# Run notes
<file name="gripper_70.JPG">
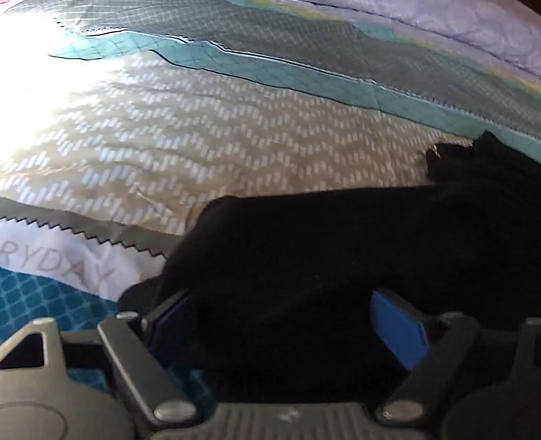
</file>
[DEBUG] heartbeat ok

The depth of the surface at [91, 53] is 0.443m.
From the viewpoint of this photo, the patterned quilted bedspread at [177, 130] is 0.360m away.
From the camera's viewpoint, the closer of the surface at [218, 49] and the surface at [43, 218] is the surface at [43, 218].
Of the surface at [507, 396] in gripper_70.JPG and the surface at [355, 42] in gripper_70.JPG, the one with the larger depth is the surface at [355, 42] in gripper_70.JPG.
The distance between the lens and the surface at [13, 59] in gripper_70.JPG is 0.410m.
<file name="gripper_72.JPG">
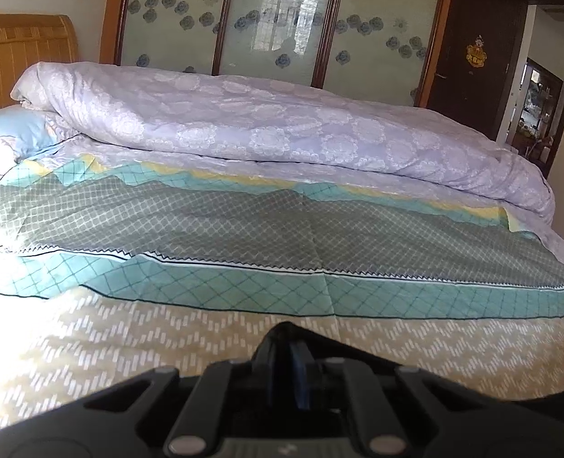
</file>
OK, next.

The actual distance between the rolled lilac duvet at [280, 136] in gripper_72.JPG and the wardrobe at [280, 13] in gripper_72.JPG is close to 1.506m.
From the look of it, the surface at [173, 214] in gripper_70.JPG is 0.283m from the camera.
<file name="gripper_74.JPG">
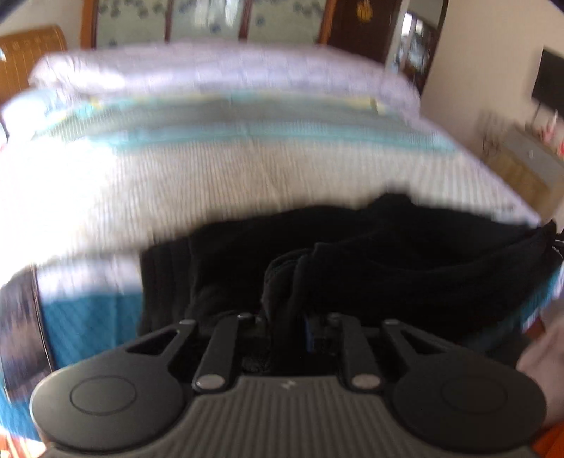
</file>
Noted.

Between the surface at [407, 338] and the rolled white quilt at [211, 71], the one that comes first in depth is the surface at [407, 338].
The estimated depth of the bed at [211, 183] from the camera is 0.408m.
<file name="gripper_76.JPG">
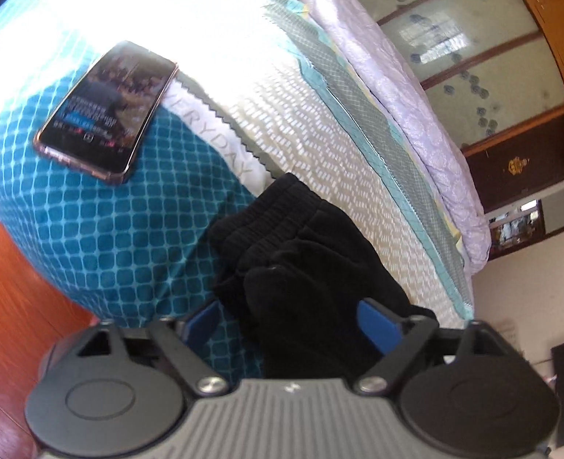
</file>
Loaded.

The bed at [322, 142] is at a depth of 0.416m.
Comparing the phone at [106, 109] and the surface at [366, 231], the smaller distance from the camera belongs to the phone at [106, 109].
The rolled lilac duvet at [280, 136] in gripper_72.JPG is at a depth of 0.956m.
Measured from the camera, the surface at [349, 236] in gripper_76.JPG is 0.274m away.
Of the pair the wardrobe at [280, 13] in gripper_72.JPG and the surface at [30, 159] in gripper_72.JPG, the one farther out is the wardrobe at [280, 13] in gripper_72.JPG.
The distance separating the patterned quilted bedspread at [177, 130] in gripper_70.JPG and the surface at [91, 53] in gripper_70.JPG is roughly 0.219m.
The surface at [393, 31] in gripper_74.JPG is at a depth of 2.084m.
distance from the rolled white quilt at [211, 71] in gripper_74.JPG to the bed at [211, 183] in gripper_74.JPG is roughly 0.828m
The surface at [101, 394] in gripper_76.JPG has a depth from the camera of 0.048m.
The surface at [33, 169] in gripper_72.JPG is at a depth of 0.606m.
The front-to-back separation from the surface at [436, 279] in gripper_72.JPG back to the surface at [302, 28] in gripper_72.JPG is 1.453m.
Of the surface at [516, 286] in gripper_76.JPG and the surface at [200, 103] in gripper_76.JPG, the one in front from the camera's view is the surface at [200, 103] in gripper_76.JPG.
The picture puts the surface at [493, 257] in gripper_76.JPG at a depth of 2.012m.
